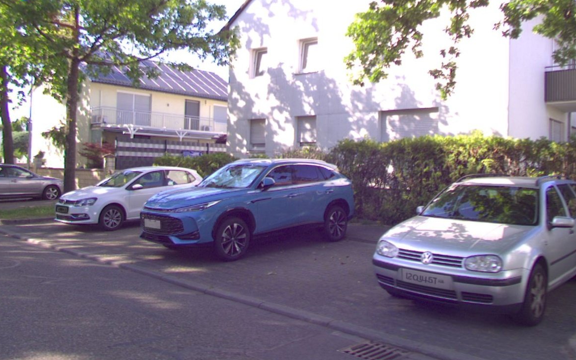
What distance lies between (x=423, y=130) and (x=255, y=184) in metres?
7.66

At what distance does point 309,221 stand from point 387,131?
688 cm

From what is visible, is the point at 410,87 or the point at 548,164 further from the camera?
the point at 410,87

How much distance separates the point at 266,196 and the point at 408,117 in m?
7.75

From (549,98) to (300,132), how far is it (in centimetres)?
823

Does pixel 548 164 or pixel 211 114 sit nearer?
pixel 548 164

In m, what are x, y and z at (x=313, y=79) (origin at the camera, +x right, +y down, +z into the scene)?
(0.90, -3.44, 17.07)

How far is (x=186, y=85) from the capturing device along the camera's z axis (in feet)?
115

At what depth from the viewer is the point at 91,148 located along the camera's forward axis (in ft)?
84.3

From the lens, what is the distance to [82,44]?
13498mm

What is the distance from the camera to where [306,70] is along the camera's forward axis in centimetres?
1759

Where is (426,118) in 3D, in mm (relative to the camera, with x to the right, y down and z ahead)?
(4119, -1788, 14468)

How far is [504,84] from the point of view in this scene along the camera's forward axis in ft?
42.1

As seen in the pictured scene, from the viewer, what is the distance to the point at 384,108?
15.2 metres

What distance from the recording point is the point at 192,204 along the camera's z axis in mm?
7813

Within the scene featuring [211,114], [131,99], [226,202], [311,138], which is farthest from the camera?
[211,114]

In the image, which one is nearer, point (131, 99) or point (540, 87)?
point (540, 87)

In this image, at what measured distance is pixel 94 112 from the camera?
29.4 m

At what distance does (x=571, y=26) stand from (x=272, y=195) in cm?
641

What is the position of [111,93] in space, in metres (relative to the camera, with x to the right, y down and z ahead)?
(-10.87, -5.16, 30.17)

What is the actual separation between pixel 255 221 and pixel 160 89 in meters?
25.8

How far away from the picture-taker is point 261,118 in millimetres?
18744

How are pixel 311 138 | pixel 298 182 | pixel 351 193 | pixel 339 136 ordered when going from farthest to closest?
pixel 311 138, pixel 339 136, pixel 351 193, pixel 298 182
